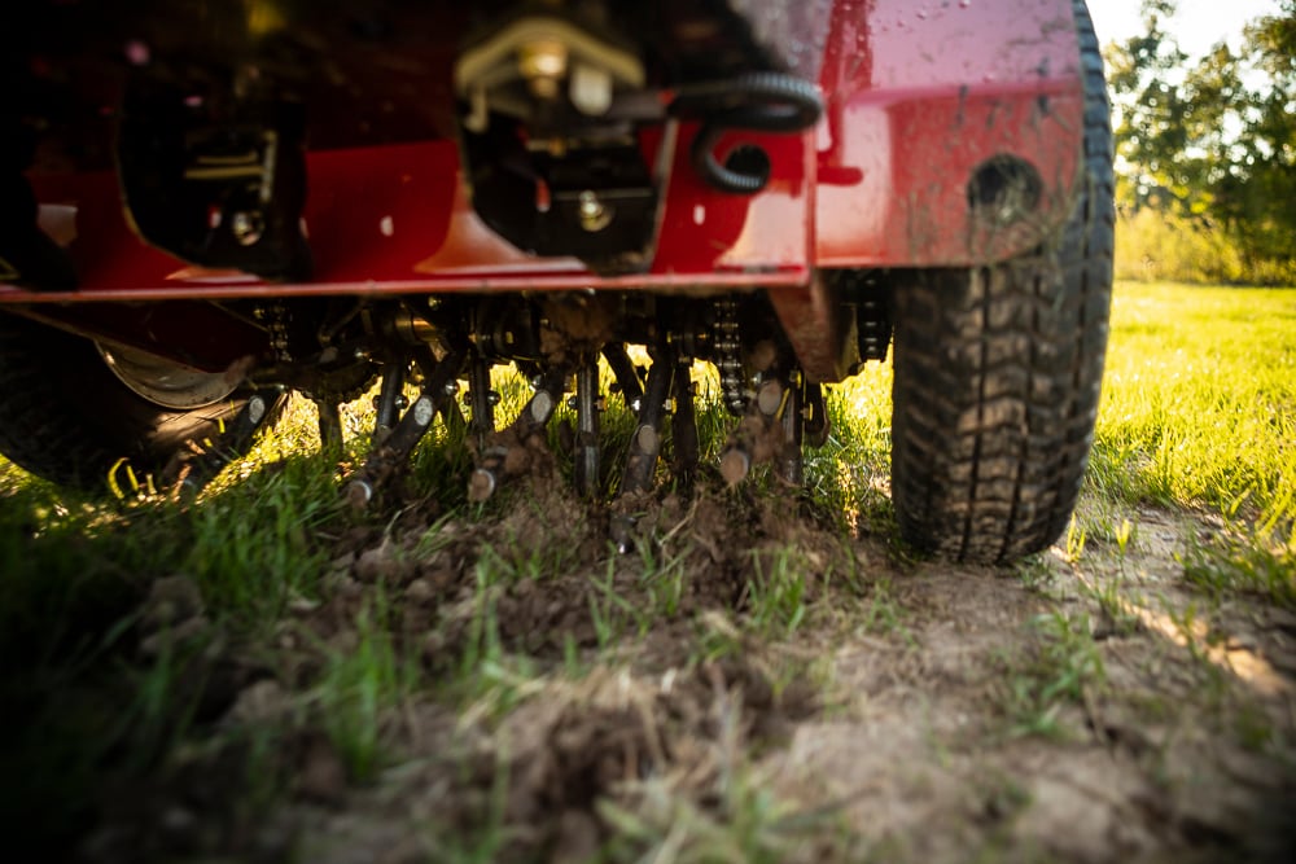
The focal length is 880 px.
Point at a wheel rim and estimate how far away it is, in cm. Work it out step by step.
Pixel: (166, 378)
Edges: (95, 346), (226, 397)
Size in pixels = sqrt((226 - 95)^2 + (397 - 346)^2) = 141 px
True size ≈ 13.4 cm
Distance from the camera = focal length * true size / size in pixels = 880 * 13.4 / 141 = 83.6 cm
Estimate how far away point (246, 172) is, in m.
0.539
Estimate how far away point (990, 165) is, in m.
0.522
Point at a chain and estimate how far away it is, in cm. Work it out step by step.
Pixel: (730, 355)
Edges: (723, 299), (735, 413)
Size in pixels = sqrt((735 - 723)^2 + (413 - 299)^2) = 115 px
True size ≈ 8.9 cm
Distance from the camera = focal length * true size / size in pixels = 880 * 8.9 / 115 = 68.1 cm
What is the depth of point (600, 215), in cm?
51.6
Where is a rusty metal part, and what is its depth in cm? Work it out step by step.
Pixel: (644, 447)
Edges: (618, 548), (668, 349)
Size in pixels = sqrt((668 - 618)^2 + (548 - 349)^2) = 205 px
True size ≈ 17.0 cm
Distance from the camera = focal length * true size / size in pixels = 880 * 17.0 / 205 = 73.0 cm
